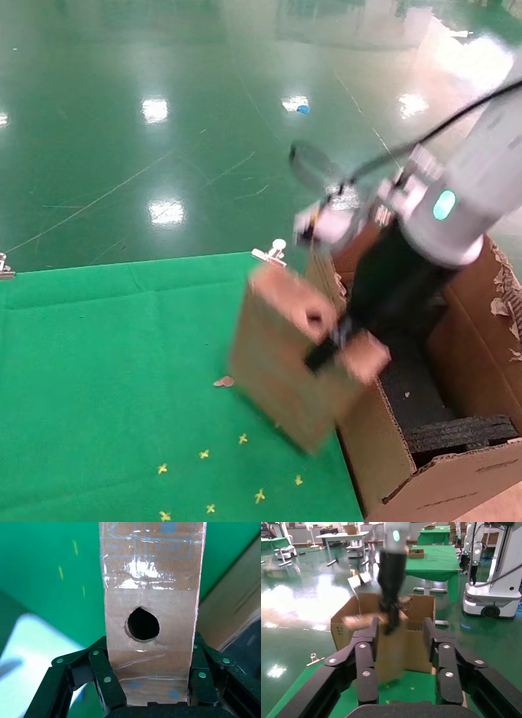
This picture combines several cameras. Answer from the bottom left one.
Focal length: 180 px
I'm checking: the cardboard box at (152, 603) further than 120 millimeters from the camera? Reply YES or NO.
NO

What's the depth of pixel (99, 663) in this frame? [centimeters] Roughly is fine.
11 centimeters from the camera.

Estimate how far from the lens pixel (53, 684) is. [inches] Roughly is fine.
Pixel (53, 684) sits about 4 inches away.

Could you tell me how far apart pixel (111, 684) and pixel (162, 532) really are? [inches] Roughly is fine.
~3 inches

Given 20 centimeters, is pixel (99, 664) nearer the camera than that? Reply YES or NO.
YES

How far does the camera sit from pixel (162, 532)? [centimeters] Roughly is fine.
Looks like 8 centimeters.

